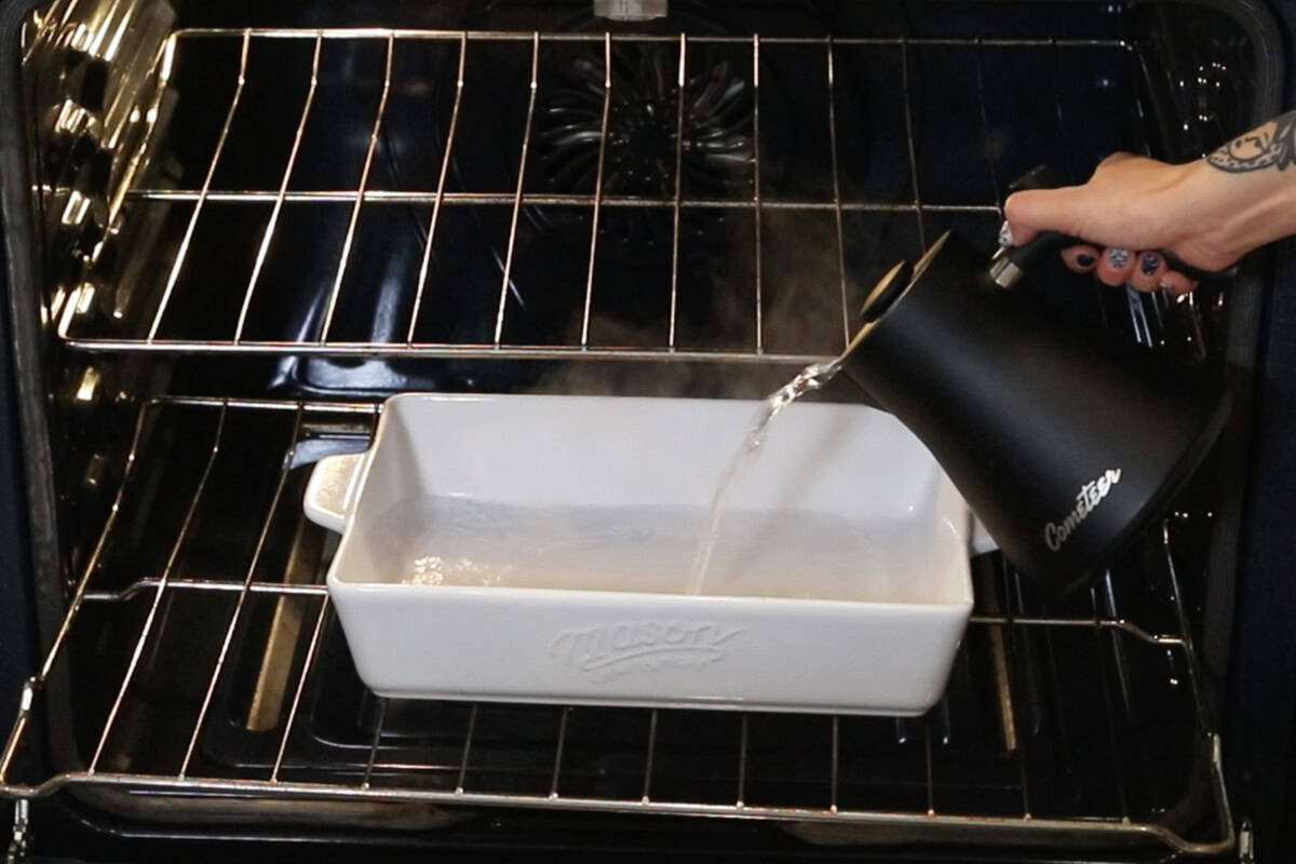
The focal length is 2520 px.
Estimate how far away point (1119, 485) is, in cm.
109.3
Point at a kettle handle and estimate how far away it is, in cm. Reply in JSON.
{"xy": [1057, 240], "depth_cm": 113.9}
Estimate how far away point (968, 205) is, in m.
1.440
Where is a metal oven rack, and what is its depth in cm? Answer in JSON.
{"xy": [525, 192], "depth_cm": 144.2}
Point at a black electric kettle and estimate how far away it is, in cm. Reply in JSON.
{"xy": [1033, 407], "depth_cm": 111.5}
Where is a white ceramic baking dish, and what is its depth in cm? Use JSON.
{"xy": [617, 554], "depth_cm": 129.3}
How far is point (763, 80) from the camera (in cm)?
142.6
